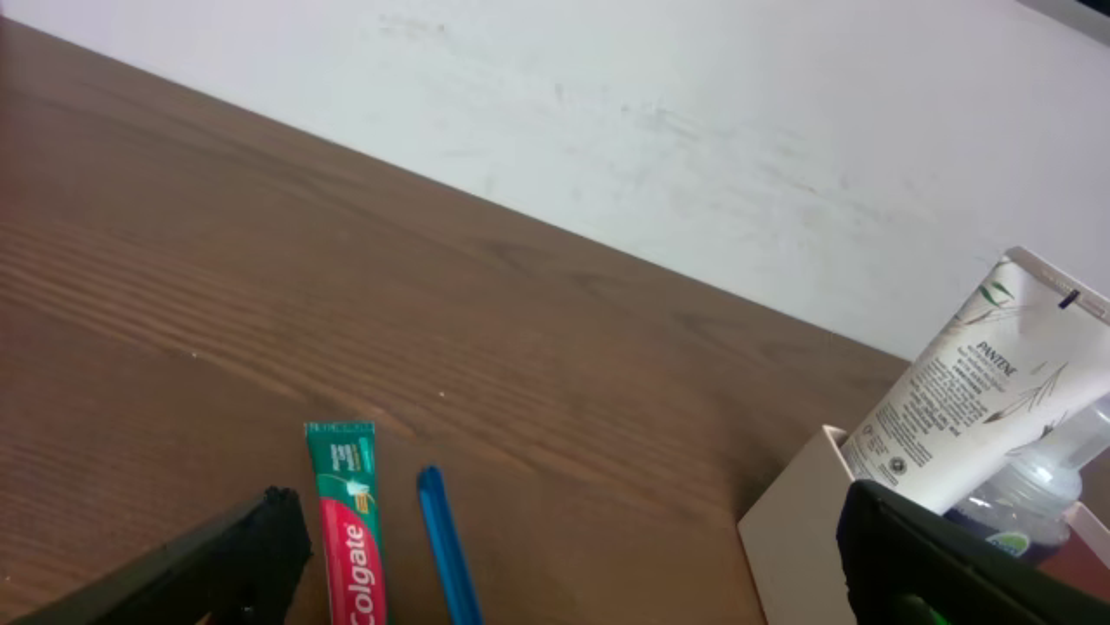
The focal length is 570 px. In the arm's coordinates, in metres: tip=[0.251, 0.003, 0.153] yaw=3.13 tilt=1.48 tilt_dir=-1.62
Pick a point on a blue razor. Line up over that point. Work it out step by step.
Blue razor: pixel (448, 556)
Spot straight below the gripper: below the image
Error right in the image ≈ 0.008 m
Error up in the image ≈ 0.095 m
Image right, in the arm's axes = (cos(yaw), sin(yaw)) = (cos(3.13), sin(3.13)) = (-1.000, 0.012)
Image up, in the arm's axes = (-sin(yaw), cos(yaw)) = (-0.012, -1.000)
Move = error right * image right + error up * image up = 0.008 * (-1.000, 0.012) + 0.095 * (-0.012, -1.000) = (-0.009, -0.095) m
Target = tip + move = (0.251, 0.003) + (-0.009, -0.095) = (0.242, -0.092) m
Distance to move = sqrt((-0.009)^2 + (-0.095)^2) = 0.095 m
Lined up before the move (within 0.02 m)? 0.095 >= 0.02, so no
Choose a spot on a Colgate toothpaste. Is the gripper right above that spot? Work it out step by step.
Colgate toothpaste: pixel (349, 539)
Spot straight below the gripper: below the image
Error right in the image ≈ -0.036 m
Error up in the image ≈ 0.084 m
Image right, in the arm's axes = (cos(yaw), sin(yaw)) = (cos(3.13), sin(3.13)) = (-1.000, 0.012)
Image up, in the arm's axes = (-sin(yaw), cos(yaw)) = (-0.012, -1.000)
Move = error right * image right + error up * image up = -0.036 * (-1.000, 0.012) + 0.084 * (-0.012, -1.000) = (0.035, -0.084) m
Target = tip + move = (0.251, 0.003) + (0.035, -0.084) = (0.286, -0.081) m
Distance to move = sqrt(0.035^2 + (-0.084)^2) = 0.091 m
Lined up (within 0.02 m)? 0.091 >= 0.02, so no
